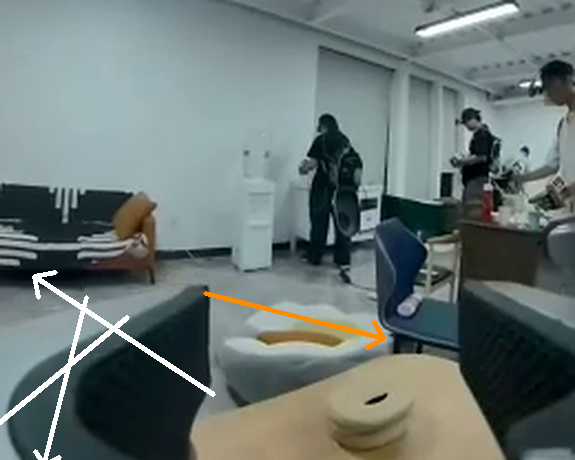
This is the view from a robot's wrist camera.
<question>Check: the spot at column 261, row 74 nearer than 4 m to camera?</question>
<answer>Yes</answer>
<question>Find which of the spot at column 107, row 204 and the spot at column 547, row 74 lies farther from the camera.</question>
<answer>spot at column 107, row 204</answer>
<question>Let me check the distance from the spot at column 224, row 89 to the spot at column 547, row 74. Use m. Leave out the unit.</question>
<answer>2.95</answer>
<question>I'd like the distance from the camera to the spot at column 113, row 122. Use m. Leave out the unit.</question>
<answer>2.87</answer>
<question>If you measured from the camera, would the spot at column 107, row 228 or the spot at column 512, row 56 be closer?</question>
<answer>spot at column 107, row 228</answer>
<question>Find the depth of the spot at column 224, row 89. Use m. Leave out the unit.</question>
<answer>3.29</answer>
